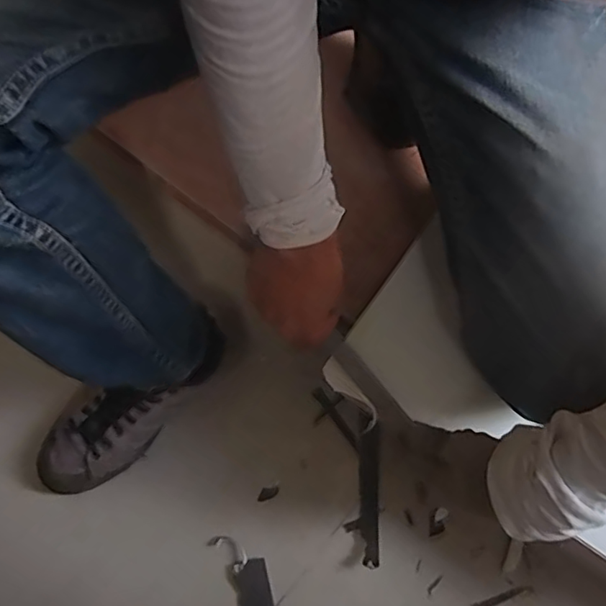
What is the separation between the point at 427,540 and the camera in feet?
1.981

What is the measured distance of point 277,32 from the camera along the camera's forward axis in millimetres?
306

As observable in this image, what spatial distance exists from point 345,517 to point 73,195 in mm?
448

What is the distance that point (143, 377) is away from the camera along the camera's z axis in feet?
1.735

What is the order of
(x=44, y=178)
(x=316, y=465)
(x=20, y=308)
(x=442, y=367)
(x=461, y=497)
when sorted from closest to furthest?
1. (x=44, y=178)
2. (x=20, y=308)
3. (x=461, y=497)
4. (x=442, y=367)
5. (x=316, y=465)

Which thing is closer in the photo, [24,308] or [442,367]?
[24,308]

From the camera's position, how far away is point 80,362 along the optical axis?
0.463 metres

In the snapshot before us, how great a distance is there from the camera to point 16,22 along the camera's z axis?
26.2 centimetres

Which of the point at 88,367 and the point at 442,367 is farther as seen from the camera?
the point at 442,367

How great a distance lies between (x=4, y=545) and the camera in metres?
0.612

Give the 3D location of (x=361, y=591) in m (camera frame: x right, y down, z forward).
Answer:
(0.062, 0.306, 0.586)

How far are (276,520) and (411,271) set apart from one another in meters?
0.310

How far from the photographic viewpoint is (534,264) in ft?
1.339

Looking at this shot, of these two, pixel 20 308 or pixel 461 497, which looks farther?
pixel 461 497

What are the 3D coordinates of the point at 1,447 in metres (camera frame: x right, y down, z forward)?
(-0.348, 0.166, 0.638)

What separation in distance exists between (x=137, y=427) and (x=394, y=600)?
0.327 meters

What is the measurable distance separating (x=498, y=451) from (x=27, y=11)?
1.337ft

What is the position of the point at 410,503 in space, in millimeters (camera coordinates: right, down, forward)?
(121, 225, 620)

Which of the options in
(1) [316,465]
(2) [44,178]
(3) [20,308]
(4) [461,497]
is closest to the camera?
(2) [44,178]

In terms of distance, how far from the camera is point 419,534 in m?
0.606

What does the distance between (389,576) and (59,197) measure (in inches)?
19.62

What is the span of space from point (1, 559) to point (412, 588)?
0.446m

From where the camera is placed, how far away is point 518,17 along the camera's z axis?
0.381m
